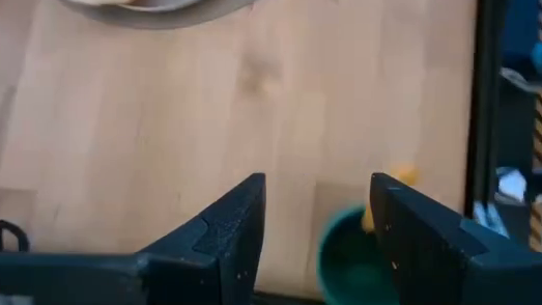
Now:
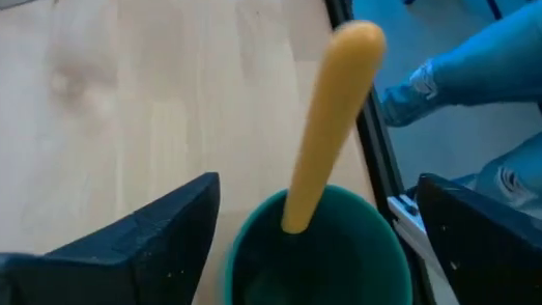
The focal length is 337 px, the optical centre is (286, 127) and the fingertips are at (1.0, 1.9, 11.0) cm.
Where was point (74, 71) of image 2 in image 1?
[256, 66]
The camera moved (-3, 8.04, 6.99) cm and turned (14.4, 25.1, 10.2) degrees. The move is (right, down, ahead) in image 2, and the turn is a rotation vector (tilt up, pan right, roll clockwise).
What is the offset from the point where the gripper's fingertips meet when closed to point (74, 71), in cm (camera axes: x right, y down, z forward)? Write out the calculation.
Match in image 1: (256, 66)
Lens distortion: small
Corrected for the turn = (256, 66) rotated by (-14.4, -25.1, -10.2) degrees = (87, 171)
Disparity in y = 171 - 71 = 100 px
Pixels from centre = 171 - 127 = 44 px
Depth = (focal length * move down - pixels from centre * move ahead) / disparity = (337 * 8.04 - 44 * 6.99) / 100 = (2709.48 - 307.56) / 100 = 2401.92 / 100 = 24.0 cm
Right of the camera ~ -15.3 cm
Down from the camera ~ -4.0 cm
From the fingertips = (right, down, depth) - fingertips = (-15.3, -4.0, 24.0) - (1.0, 1.9, 11.0) = (-16.3, -5.9, 13.0) cm
Would the fingertips close on that exact spot? no
